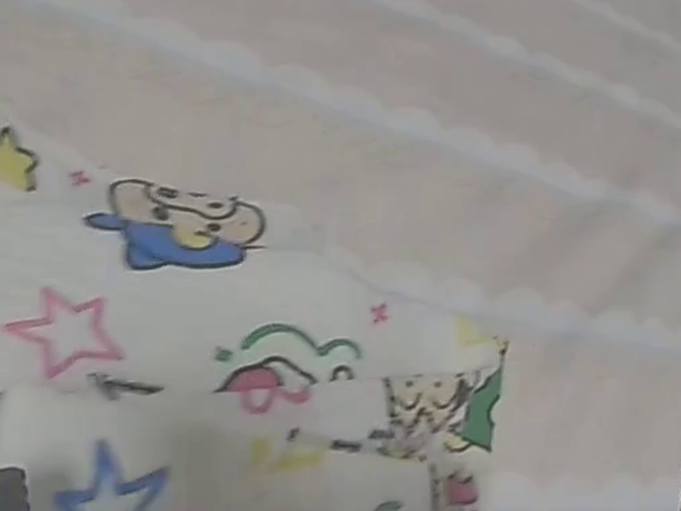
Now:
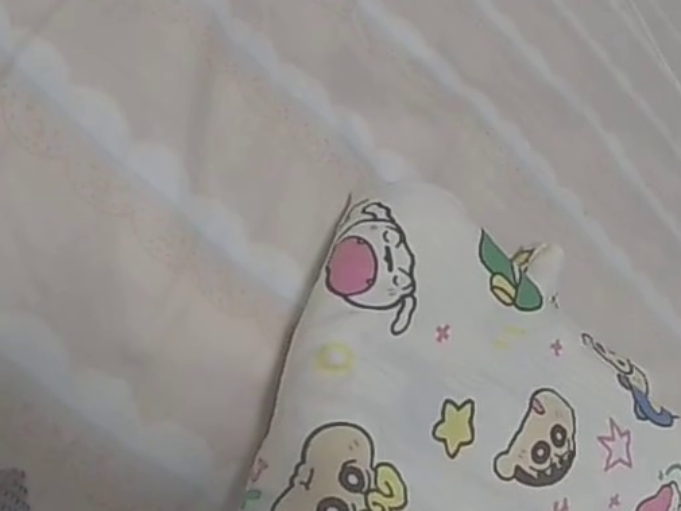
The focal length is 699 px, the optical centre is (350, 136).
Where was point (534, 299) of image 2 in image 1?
out of view
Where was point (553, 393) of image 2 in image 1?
out of view
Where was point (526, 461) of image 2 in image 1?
out of view
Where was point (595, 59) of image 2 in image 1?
out of view
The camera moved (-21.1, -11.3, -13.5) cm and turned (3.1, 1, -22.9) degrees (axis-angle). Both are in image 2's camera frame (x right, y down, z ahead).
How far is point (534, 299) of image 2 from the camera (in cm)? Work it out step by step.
In image 1: out of view, so can't triangulate
Estimated depth ~ 29.2 cm
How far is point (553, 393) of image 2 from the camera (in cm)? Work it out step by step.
In image 1: out of view, so can't triangulate
Estimated depth ~ 28.2 cm
